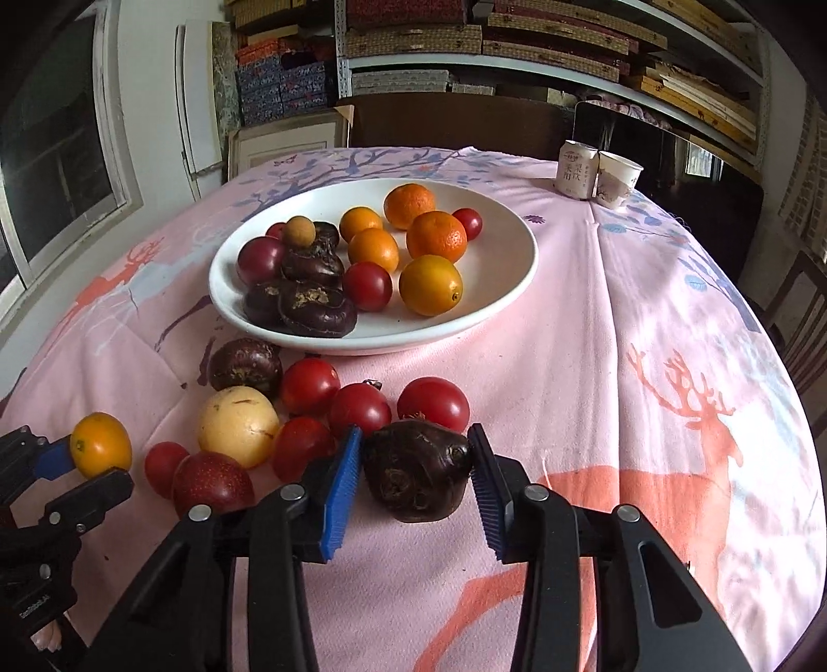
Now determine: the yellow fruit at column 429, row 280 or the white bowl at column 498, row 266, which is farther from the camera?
white bowl

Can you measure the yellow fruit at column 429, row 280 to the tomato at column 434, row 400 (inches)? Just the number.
2.9

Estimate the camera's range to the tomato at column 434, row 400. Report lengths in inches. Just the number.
5.4

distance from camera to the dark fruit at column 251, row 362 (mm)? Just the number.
142

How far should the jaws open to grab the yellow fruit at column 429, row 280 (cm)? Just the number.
3.7

